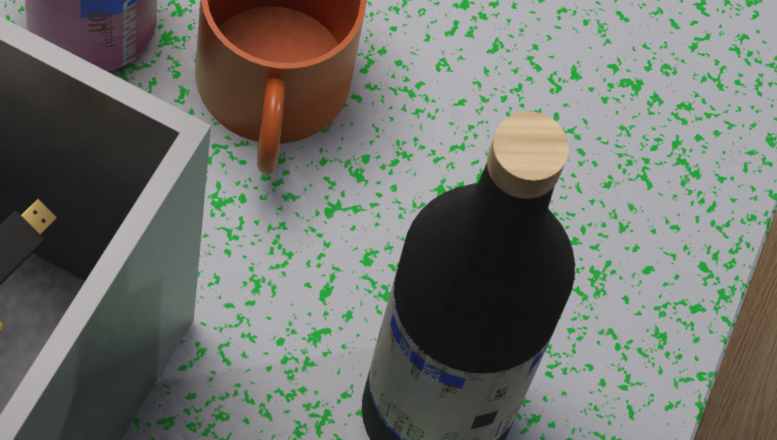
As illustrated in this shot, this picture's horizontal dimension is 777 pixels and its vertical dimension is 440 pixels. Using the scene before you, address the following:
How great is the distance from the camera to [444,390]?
1.101 m

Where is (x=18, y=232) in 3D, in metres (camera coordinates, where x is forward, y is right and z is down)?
(1.079, -0.164, 0.005)

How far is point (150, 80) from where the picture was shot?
128.9 centimetres

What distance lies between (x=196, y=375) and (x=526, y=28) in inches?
10.64

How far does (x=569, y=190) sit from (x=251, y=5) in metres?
0.197

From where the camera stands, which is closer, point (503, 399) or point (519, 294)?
point (519, 294)

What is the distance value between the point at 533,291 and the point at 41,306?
0.307 metres

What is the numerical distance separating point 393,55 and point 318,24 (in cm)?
4.4

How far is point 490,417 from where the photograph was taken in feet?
3.730

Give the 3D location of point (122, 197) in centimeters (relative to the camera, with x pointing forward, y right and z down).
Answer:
(112.2, -12.2, -1.0)

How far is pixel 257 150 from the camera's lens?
1.254 m

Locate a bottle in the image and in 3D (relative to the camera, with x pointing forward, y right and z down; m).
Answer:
(475, 296), at (1.028, 0.037, 0.032)

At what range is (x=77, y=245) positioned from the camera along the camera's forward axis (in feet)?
3.932

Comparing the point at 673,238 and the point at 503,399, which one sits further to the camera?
the point at 673,238

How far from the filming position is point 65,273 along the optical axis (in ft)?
4.052

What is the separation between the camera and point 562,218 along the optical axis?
1.281 m

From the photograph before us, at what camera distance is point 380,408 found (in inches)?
46.24

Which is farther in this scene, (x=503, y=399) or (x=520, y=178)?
(x=503, y=399)
